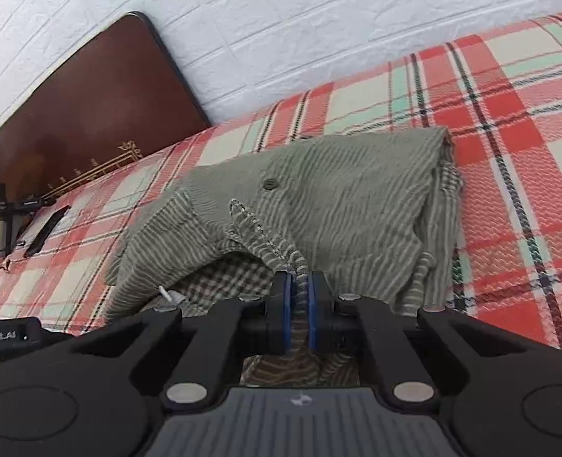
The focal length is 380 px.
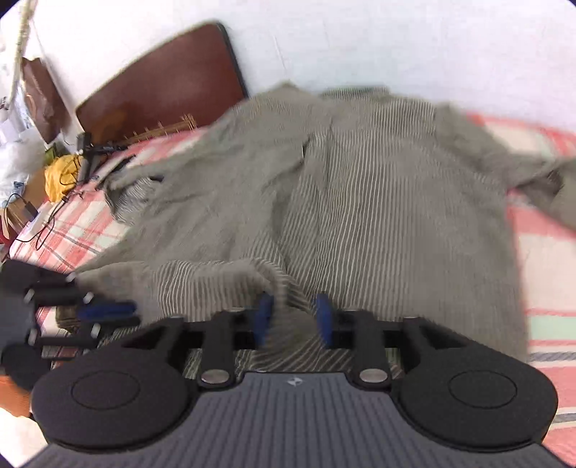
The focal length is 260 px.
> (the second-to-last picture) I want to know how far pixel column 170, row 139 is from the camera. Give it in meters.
Approx. 0.680 metres.
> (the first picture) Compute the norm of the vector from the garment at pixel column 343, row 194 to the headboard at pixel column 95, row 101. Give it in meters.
Approx. 0.642 metres.
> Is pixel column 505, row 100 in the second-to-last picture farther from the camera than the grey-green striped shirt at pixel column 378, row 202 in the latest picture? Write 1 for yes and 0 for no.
1
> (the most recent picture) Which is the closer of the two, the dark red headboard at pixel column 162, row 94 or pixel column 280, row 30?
Pixel column 280, row 30.
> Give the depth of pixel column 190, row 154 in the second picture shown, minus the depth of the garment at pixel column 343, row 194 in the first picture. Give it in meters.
0.215 metres.
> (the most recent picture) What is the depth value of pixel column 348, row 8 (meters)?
Approx. 0.314 metres.
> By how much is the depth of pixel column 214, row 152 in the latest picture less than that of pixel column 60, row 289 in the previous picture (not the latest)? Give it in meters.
0.063 metres.
